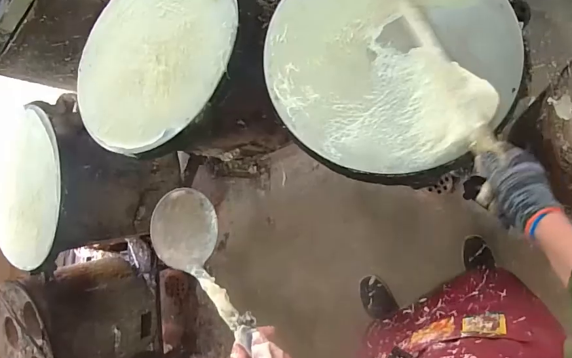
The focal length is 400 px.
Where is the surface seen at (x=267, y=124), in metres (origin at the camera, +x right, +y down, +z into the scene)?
(-0.045, -0.126, 0.929)

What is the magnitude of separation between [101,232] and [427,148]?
33.34 inches

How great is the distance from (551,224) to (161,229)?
453 millimetres

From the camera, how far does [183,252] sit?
476mm

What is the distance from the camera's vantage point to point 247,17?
0.666 meters

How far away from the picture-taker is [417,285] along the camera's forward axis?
1341mm

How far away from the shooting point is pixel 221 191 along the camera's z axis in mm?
1499

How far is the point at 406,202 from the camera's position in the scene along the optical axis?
4.400 ft

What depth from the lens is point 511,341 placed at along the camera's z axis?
42.9 cm

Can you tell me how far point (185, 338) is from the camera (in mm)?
1561

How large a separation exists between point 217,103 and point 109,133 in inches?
8.87

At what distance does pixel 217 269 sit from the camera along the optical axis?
4.977 ft

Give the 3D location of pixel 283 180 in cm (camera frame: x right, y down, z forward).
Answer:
(-1.0, 0.4, 144.7)

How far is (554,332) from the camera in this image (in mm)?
431

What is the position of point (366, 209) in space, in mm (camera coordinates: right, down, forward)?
(276, 103, 1367)
